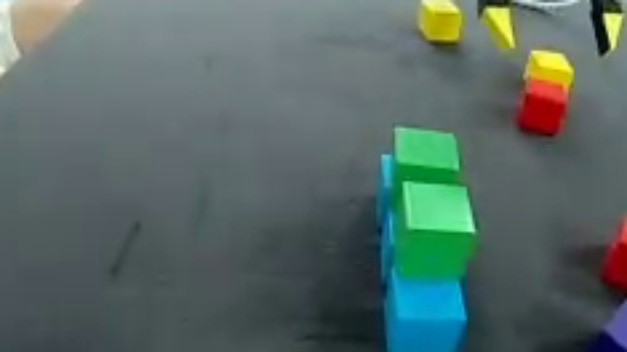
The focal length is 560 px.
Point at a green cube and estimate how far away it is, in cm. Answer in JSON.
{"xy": [430, 225], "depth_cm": 22.6}
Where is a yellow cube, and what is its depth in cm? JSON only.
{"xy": [438, 17], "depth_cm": 47.0}
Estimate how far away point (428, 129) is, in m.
0.38
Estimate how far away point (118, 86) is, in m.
0.41
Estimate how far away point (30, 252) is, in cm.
28.7
